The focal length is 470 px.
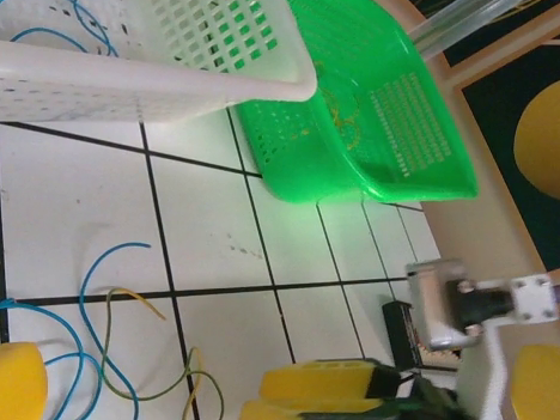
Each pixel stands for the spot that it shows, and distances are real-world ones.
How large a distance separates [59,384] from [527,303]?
0.700ft

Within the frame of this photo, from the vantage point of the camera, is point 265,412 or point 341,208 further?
point 341,208

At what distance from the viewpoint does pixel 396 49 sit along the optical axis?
2.118ft

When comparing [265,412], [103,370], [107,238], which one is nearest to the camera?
[265,412]

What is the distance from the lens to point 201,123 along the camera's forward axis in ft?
1.255

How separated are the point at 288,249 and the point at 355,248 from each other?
0.117 metres

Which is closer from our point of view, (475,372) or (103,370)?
(475,372)

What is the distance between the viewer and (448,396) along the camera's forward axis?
234 millimetres

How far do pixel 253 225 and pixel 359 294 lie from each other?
0.149 metres

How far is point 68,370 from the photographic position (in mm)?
227

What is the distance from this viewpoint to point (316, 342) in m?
0.384

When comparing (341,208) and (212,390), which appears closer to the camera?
(212,390)

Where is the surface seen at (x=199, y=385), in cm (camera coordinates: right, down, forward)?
(-4.8, 10.4, 28.1)

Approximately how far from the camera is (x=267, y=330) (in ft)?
1.133

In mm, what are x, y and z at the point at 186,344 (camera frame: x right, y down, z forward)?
(-57, 81, 286)

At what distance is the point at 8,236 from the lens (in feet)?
0.752

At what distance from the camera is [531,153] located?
2.272 ft

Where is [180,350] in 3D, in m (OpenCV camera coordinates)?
(-0.059, 0.083, 0.281)

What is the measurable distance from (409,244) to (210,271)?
36.2 cm

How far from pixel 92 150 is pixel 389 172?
17.66 inches

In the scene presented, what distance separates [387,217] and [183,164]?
324 millimetres

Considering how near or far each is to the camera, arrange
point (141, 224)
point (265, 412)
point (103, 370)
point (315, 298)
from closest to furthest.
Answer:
point (265, 412)
point (103, 370)
point (141, 224)
point (315, 298)

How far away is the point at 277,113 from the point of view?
0.382 metres
